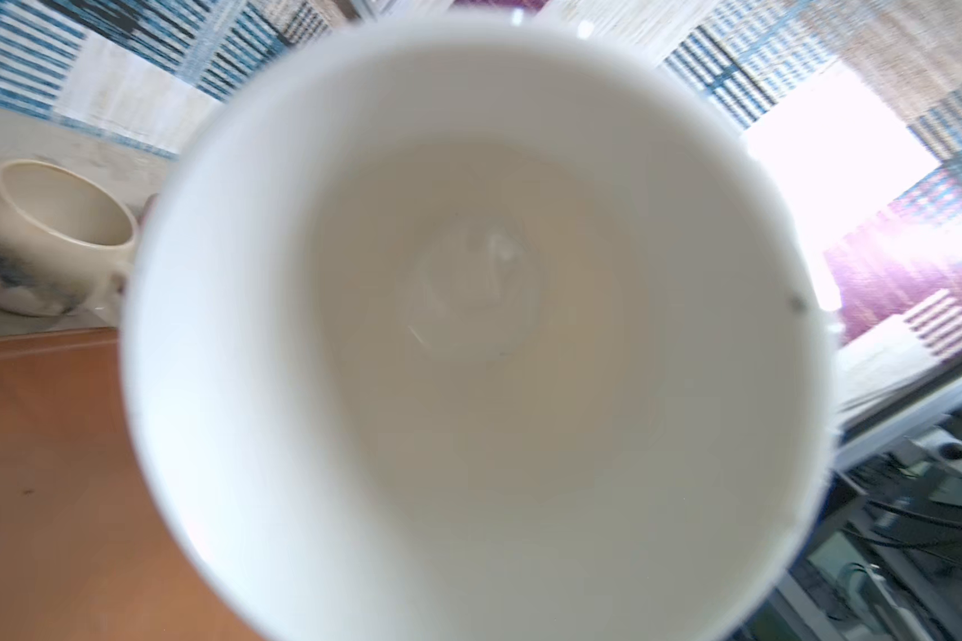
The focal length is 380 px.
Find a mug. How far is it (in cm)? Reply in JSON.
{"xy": [49, 241], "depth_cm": 25.7}
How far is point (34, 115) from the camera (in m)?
0.466
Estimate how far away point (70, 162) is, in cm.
43.4
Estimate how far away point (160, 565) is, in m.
0.258
